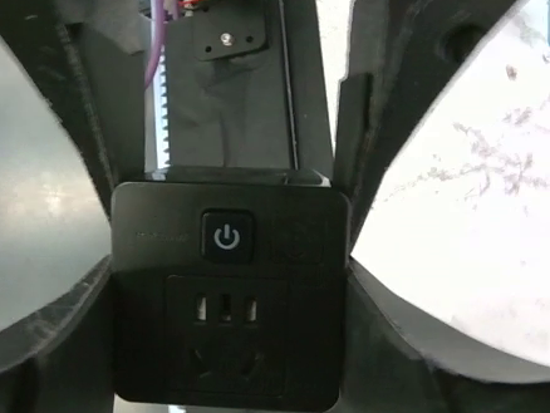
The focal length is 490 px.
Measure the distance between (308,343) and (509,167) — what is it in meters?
0.30

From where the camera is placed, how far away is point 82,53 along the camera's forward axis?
0.10m

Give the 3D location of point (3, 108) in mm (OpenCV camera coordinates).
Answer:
(-305, -110, 524)

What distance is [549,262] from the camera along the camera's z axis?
0.36 meters

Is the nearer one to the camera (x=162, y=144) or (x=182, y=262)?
(x=182, y=262)

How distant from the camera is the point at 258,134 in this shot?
43.0cm

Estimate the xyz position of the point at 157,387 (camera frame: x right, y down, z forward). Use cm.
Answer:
(-3.0, 4.6, 12.4)

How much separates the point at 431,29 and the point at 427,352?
0.185 ft

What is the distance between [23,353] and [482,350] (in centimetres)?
7.4

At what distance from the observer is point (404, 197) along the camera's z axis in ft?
1.28

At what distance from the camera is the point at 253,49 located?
432 mm

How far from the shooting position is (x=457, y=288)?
1.226 ft

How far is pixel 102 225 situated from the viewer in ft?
1.54

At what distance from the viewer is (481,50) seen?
38.6 cm

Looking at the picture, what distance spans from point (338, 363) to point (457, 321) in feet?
0.91

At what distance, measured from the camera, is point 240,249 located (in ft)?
0.39

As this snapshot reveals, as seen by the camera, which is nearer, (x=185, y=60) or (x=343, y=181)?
(x=343, y=181)

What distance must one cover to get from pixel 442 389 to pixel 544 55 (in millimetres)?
378

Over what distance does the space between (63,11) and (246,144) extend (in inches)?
13.48

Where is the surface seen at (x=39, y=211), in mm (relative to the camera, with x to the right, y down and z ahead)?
(-245, 5, 493)

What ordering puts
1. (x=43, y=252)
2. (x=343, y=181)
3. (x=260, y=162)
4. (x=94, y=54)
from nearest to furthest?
(x=94, y=54) → (x=343, y=181) → (x=260, y=162) → (x=43, y=252)

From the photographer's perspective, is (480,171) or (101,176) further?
(480,171)

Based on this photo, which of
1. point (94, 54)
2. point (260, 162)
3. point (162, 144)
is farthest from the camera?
point (162, 144)
